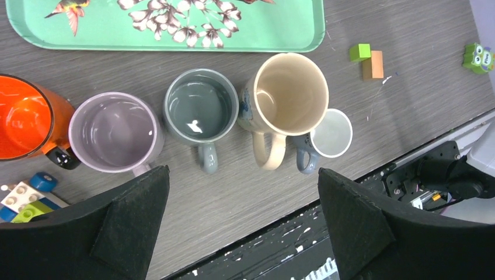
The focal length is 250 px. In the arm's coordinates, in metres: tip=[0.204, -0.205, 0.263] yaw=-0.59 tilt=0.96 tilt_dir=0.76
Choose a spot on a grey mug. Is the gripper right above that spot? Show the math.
Grey mug: at (201, 99)
Spot straight below the gripper: (204, 162)
Gap right in the image ~ 0.004 m
Gap up in the image ~ 0.094 m
Image right, in the arm's axes = (cos(yaw), sin(yaw)) = (cos(-0.59), sin(-0.59)) = (0.831, -0.556)
Image up, in the arm's axes = (-sin(yaw), cos(yaw)) = (0.556, 0.831)
Move = gap right * image right + gap up * image up = 0.004 * (0.831, -0.556) + 0.094 * (0.556, 0.831) = (0.056, 0.076) m
Goal = tip + move = (0.204, -0.205) + (0.056, 0.076) = (0.260, -0.129) m
Length of the move = sqrt(0.056**2 + 0.076**2) = 0.094 m
Lined up (within 0.02 m)? 0.094 >= 0.02, so no
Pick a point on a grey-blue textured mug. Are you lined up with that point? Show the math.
Grey-blue textured mug: at (325, 143)
Spot straight below the gripper: (204, 162)
Gap right in the image ~ 0.183 m
Gap up in the image ~ 0.027 m
Image right, in the arm's axes = (cos(yaw), sin(yaw)) = (cos(-0.59), sin(-0.59)) = (0.831, -0.556)
Image up, in the arm's axes = (-sin(yaw), cos(yaw)) = (0.556, 0.831)
Move = gap right * image right + gap up * image up = 0.183 * (0.831, -0.556) + 0.027 * (0.556, 0.831) = (0.167, -0.079) m
Goal = tip + move = (0.204, -0.205) + (0.167, -0.079) = (0.371, -0.284) m
Length of the move = sqrt(0.167**2 + (-0.079)**2) = 0.185 m
Lined up (within 0.02 m)? 0.185 >= 0.02, so no
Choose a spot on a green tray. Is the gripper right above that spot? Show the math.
Green tray: at (236, 25)
Spot straight below the gripper: (204, 162)
Gap right in the image ~ 0.056 m
Gap up in the image ~ 0.215 m
Image right, in the arm's axes = (cos(yaw), sin(yaw)) = (cos(-0.59), sin(-0.59)) = (0.831, -0.556)
Image up, in the arm's axes = (-sin(yaw), cos(yaw)) = (0.556, 0.831)
Move = gap right * image right + gap up * image up = 0.056 * (0.831, -0.556) + 0.215 * (0.556, 0.831) = (0.166, 0.148) m
Goal = tip + move = (0.204, -0.205) + (0.166, 0.148) = (0.370, -0.057) m
Length of the move = sqrt(0.166**2 + 0.148**2) = 0.222 m
Lined up (within 0.02 m)? 0.222 >= 0.02, so no
